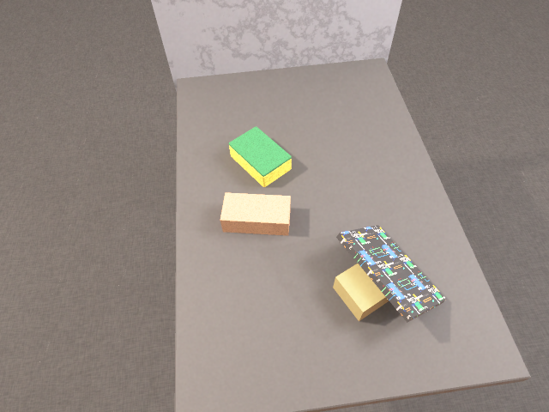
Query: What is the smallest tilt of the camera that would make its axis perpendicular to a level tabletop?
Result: ~34 degrees
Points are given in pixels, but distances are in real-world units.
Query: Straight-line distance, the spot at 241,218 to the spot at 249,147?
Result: ~17.3 centimeters
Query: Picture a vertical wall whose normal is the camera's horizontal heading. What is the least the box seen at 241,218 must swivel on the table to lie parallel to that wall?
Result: ~4 degrees
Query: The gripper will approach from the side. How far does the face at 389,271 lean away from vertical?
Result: ~57 degrees
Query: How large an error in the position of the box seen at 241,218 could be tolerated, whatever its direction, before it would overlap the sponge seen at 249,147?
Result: ~4.7 centimeters
